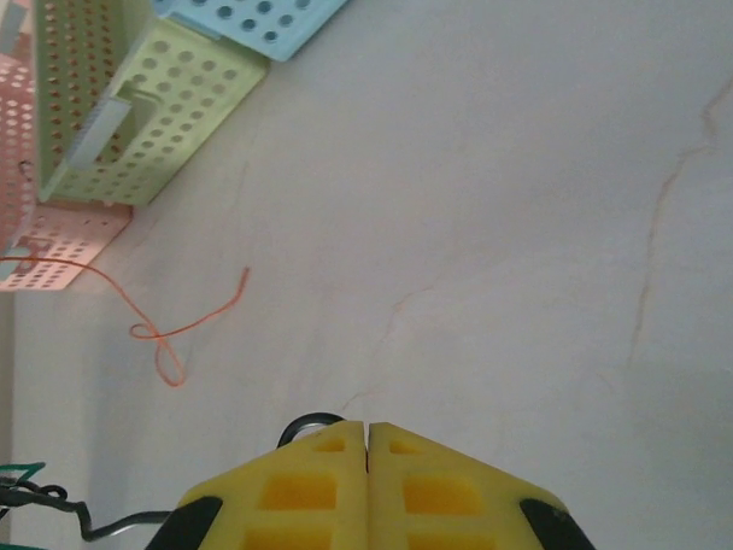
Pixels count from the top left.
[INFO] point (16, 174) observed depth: 56.5 centimeters.
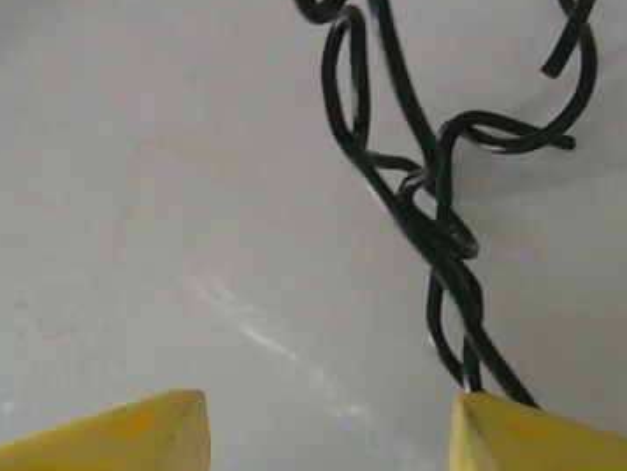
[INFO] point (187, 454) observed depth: 8.6 centimeters.
